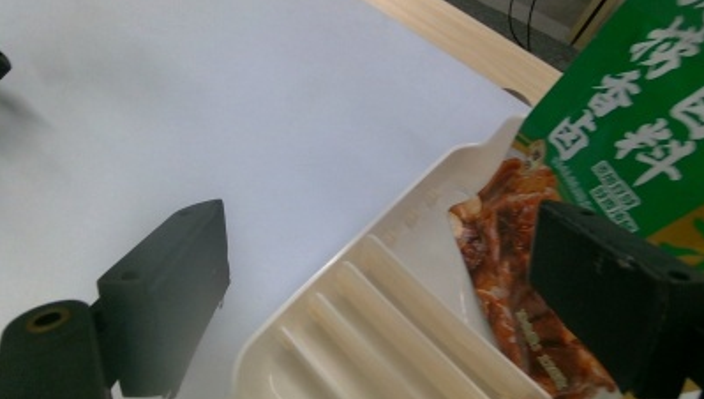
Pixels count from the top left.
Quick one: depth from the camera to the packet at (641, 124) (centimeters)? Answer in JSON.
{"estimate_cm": 16.1}

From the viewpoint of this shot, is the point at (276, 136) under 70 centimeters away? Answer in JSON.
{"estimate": true}

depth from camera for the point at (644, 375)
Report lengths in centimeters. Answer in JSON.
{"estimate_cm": 6.8}

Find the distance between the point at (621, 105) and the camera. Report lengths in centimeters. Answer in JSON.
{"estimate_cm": 16.7}

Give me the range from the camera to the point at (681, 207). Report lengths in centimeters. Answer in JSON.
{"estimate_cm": 15.0}

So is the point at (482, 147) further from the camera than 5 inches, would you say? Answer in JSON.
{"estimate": true}

